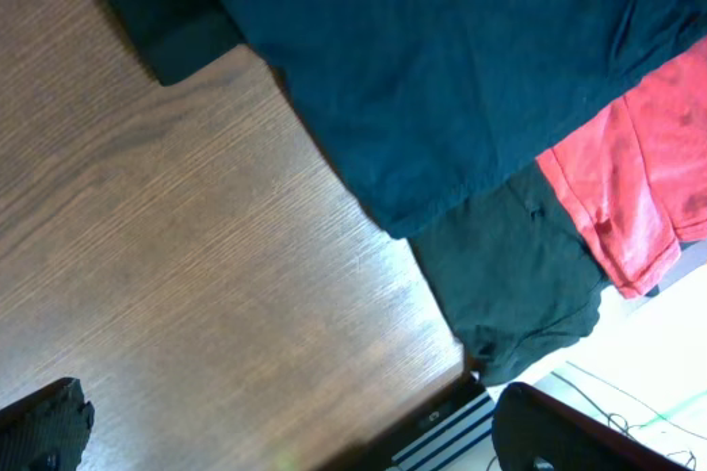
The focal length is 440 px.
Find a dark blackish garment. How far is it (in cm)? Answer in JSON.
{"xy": [518, 282], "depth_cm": 34.2}
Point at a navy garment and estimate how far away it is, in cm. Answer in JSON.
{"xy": [443, 87], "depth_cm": 25.9}
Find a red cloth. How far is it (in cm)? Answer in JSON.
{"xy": [635, 169], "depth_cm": 31.4}
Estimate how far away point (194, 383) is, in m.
0.326
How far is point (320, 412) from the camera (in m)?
0.366
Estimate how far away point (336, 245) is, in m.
0.309
